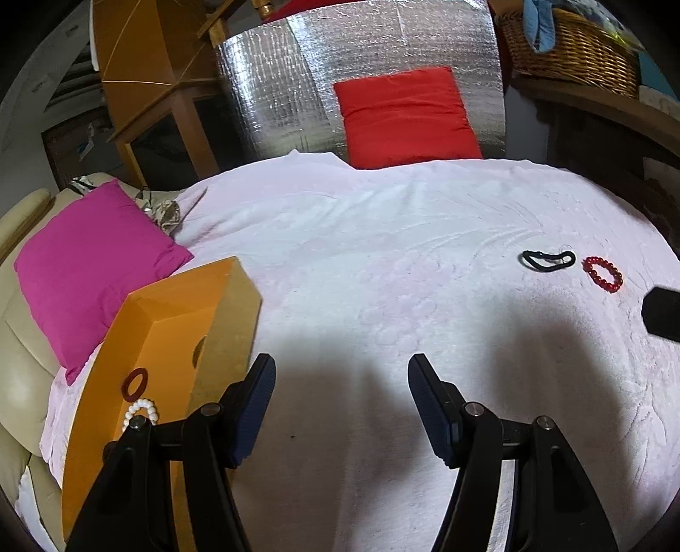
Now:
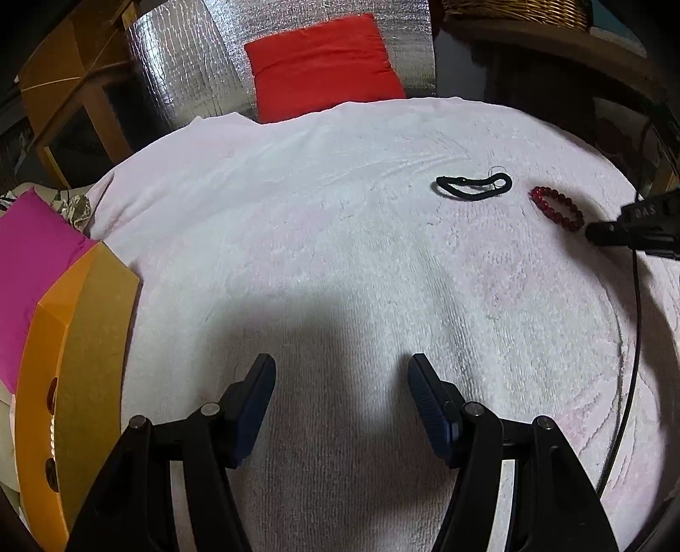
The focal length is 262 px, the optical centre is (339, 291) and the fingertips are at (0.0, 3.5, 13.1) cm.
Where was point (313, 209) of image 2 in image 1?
[431, 266]
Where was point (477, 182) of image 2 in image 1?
[550, 256]
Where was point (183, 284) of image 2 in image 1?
[310, 310]
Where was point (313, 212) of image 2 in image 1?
[432, 269]
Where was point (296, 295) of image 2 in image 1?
[425, 334]
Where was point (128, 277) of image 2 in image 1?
[254, 294]
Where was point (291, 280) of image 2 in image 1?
[421, 322]
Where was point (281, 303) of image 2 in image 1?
[413, 339]
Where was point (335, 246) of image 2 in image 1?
[453, 300]
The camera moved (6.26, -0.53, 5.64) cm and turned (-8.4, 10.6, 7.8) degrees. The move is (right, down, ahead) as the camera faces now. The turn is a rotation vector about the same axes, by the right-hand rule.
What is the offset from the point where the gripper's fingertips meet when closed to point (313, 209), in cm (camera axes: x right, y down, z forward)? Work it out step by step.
In image 1: (431, 266)
Lens distortion: too large to triangulate
Depth ≈ 21.5 cm
Right of the camera ≈ -2.2 cm
Down from the camera ≈ -7.0 cm
Offset = (right, down, depth) − fingertips = (-2.2, -7.0, 21.5) − (0.0, 3.5, 13.1) = (-2.2, -10.5, 8.4) cm
Would closing now pinch that exact spot? no
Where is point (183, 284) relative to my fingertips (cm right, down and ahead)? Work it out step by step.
In image 1: (310, 310)
Lens distortion: too large to triangulate
Depth ≈ 19.9 cm
Right of the camera ≈ -13.6 cm
Down from the camera ≈ -0.6 cm
Offset = (right, down, depth) − fingertips = (-13.6, -0.6, 19.9) − (0.0, 3.5, 13.1) = (-13.6, -4.1, 6.8) cm
Would closing now pinch that exact spot? no
